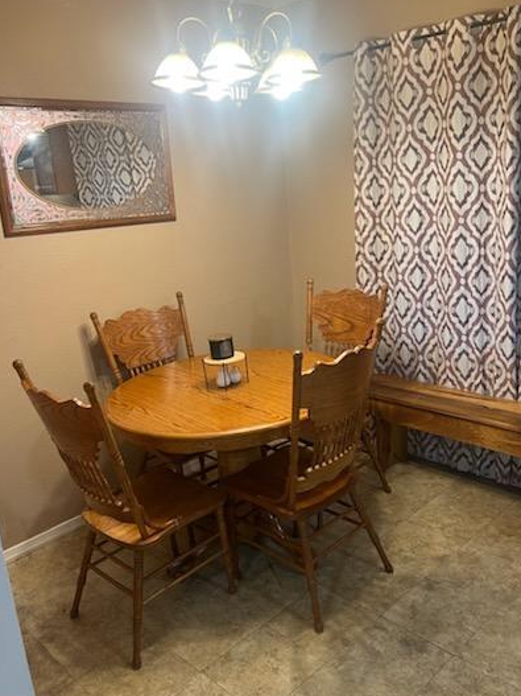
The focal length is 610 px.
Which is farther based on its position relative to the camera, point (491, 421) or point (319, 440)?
point (491, 421)

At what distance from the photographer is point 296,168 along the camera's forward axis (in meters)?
3.67

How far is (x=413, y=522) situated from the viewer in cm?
280

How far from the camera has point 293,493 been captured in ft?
6.92

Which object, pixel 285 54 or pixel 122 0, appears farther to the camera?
pixel 122 0

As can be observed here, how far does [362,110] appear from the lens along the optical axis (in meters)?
3.14

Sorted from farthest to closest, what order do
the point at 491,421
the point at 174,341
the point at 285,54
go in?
1. the point at 174,341
2. the point at 491,421
3. the point at 285,54

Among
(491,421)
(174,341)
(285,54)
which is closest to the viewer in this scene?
(285,54)

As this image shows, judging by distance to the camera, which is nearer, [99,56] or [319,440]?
[319,440]

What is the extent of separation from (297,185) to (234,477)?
1983mm

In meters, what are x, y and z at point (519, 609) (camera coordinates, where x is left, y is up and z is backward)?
(-0.94, -0.95, -2.18)

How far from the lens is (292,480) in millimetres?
2089

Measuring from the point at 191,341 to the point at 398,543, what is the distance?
4.92 feet

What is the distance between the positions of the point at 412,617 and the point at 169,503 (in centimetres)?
98

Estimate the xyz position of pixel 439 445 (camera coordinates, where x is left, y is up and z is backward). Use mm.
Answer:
(-963, -525, -3247)

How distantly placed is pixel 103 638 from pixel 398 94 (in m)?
2.72

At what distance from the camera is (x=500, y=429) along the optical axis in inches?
104

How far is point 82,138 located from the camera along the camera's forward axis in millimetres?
2777

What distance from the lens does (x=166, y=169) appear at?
10.2ft

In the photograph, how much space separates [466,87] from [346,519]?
1.94 m

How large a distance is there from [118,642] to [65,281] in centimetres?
155

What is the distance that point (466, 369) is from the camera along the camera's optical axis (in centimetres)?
303

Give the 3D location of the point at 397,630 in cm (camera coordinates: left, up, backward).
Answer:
(-49, -100, -213)
